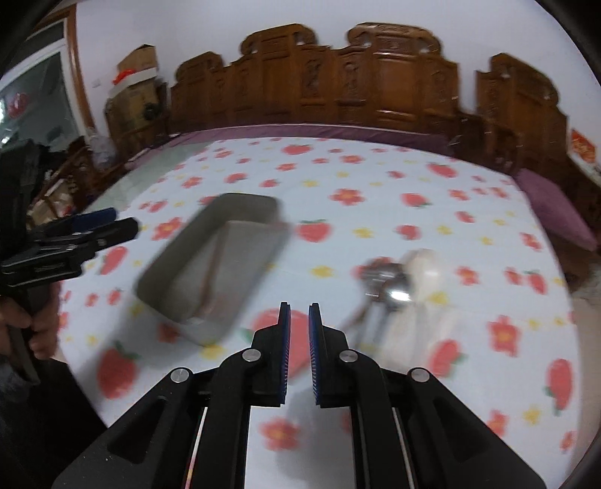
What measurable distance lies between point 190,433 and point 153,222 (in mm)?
480

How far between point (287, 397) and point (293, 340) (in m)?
0.061

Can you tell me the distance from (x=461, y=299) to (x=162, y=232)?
19.65 inches

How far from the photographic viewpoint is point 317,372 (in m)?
0.075

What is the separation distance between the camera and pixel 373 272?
25.9 centimetres

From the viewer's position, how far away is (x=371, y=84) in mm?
947

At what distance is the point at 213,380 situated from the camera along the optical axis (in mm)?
65

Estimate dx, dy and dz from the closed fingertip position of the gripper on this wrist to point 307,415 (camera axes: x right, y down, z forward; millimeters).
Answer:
(7, 109, 42)

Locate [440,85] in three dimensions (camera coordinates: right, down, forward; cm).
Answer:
(73.1, -86.5, 78.7)

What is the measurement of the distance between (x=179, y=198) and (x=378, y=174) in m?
0.449

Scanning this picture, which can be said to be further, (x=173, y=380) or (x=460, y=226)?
(x=460, y=226)

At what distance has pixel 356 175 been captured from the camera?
45.1 cm

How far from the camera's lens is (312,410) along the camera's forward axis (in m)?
0.175

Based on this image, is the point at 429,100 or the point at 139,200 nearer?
the point at 139,200

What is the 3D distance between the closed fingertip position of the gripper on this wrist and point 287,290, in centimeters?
14.5

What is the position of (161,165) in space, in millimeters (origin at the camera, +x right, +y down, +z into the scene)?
(-513, -329, 706)

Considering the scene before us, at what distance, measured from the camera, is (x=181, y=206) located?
0.447 meters

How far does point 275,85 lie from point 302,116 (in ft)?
0.932

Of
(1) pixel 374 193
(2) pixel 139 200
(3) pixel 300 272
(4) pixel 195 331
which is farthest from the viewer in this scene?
(2) pixel 139 200

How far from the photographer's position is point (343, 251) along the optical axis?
0.306 meters

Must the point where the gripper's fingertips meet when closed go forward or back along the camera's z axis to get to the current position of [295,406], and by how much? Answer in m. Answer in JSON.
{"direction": "forward", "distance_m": 0.050}

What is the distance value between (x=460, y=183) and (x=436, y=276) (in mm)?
308

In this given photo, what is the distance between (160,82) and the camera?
1.404 meters

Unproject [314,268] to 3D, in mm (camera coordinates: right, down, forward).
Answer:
(19, 18, 293)

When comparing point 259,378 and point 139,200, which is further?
point 139,200

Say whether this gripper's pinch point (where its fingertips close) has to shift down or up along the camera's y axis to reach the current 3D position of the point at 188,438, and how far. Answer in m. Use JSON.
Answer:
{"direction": "down", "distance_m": 0.020}

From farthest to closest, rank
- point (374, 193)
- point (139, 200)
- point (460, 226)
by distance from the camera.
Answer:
1. point (139, 200)
2. point (374, 193)
3. point (460, 226)
